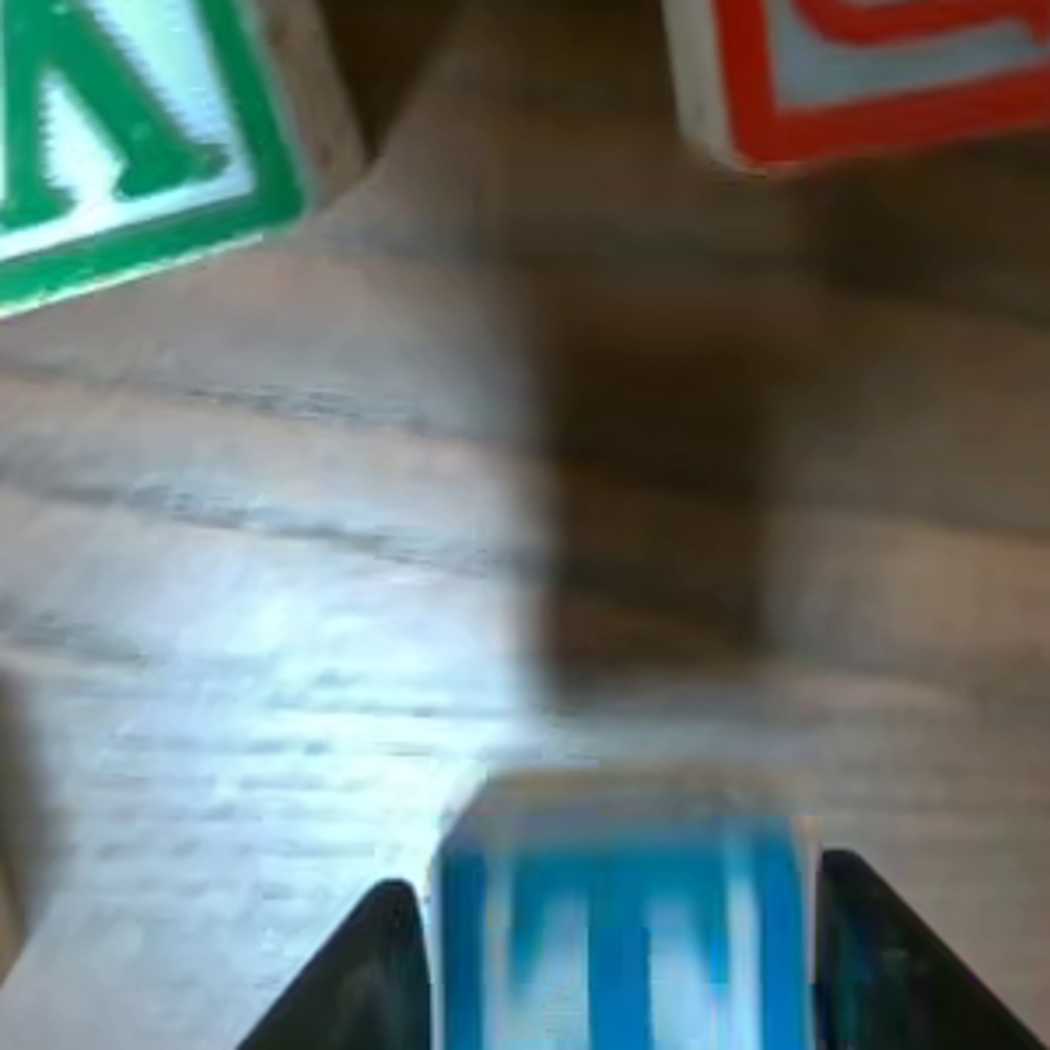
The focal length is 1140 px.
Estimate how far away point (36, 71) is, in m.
0.082
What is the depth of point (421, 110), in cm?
11.2
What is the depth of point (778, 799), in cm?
14.5
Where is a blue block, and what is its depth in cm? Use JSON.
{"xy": [617, 915], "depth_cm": 8.7}
